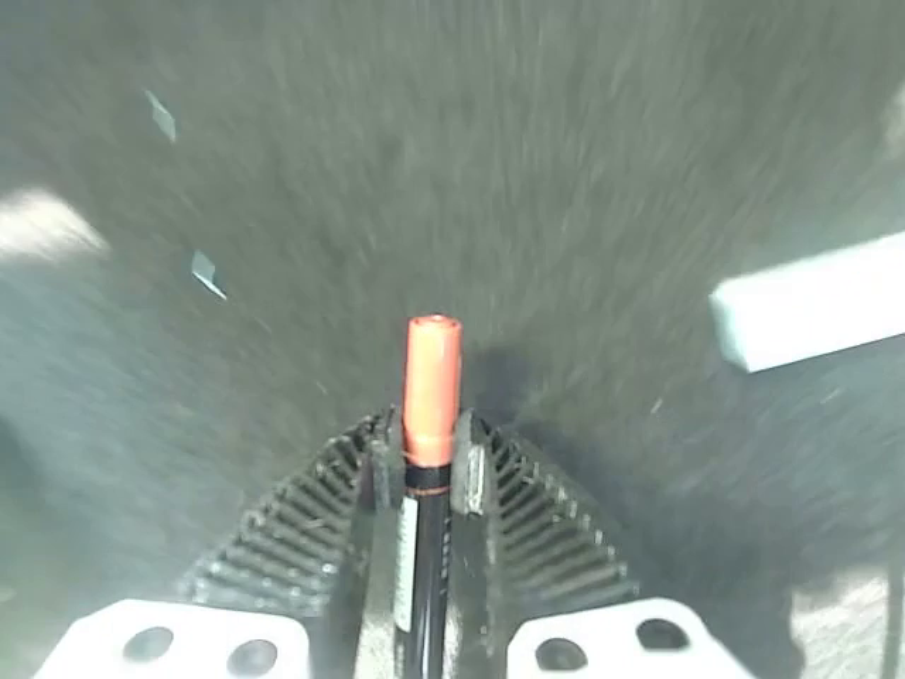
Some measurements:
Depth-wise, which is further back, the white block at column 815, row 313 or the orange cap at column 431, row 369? white block
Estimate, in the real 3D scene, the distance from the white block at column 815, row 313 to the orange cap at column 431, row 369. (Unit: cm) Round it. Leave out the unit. 10
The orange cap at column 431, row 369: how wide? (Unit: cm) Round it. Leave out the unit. 1
